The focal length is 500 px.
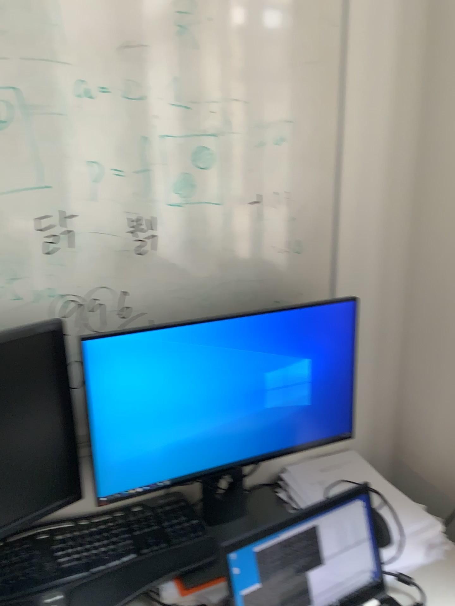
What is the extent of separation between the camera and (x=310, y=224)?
1157mm

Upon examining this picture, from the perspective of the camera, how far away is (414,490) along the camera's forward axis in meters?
1.41

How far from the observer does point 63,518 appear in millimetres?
1074

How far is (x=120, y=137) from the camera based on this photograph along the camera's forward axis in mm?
943

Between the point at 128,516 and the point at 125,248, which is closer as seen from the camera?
the point at 125,248

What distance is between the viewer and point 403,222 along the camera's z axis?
1.29 metres

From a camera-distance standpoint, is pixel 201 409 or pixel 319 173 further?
pixel 319 173

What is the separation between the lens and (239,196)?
1.07 m

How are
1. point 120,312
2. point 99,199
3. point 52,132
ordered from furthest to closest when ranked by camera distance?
point 120,312 → point 99,199 → point 52,132

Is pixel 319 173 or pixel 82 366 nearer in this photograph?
pixel 82 366

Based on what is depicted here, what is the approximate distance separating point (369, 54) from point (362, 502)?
963mm

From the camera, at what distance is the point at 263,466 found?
1268 mm

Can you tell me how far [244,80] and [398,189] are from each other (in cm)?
50

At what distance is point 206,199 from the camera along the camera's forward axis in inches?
40.9

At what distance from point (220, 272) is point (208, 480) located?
508 mm

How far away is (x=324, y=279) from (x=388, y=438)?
565 millimetres

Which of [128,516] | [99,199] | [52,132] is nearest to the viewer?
[52,132]

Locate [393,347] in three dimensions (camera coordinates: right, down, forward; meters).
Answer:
(0.46, 0.14, 1.38)

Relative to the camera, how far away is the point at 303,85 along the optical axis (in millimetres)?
1065

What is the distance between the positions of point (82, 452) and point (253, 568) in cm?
43

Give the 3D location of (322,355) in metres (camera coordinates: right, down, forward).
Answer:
(0.20, 0.12, 1.05)

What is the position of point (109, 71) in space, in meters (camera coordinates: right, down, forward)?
(-0.21, -0.41, 0.91)

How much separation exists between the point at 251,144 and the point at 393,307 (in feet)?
1.99
